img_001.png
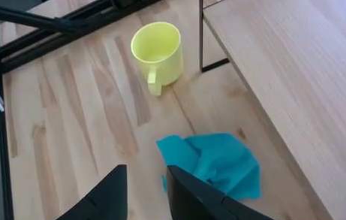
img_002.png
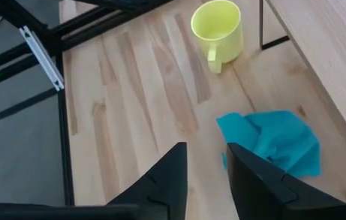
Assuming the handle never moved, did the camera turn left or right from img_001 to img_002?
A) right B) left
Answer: B) left
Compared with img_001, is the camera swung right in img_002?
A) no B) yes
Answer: A) no
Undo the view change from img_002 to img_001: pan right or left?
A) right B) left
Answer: B) left
